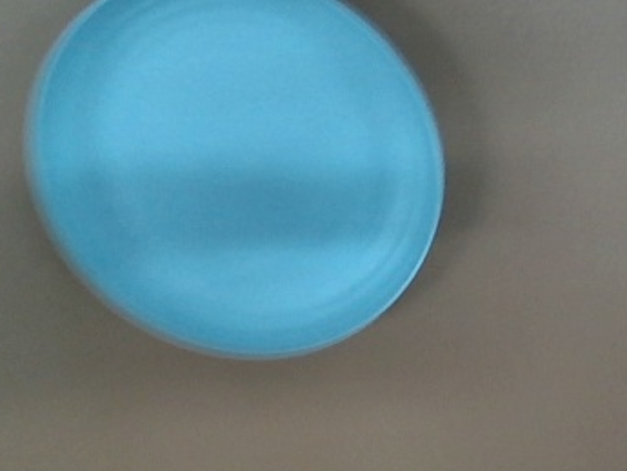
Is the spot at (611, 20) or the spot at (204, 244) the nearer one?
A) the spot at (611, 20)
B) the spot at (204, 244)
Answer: A) the spot at (611, 20)
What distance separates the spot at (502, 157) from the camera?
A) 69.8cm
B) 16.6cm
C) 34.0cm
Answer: C) 34.0cm
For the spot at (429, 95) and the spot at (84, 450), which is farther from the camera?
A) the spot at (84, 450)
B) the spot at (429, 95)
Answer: A) the spot at (84, 450)
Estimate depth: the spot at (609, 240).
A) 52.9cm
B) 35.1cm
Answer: B) 35.1cm
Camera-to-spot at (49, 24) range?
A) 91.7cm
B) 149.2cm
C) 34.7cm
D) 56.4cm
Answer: C) 34.7cm
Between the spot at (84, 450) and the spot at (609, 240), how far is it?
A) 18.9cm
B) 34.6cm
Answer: B) 34.6cm
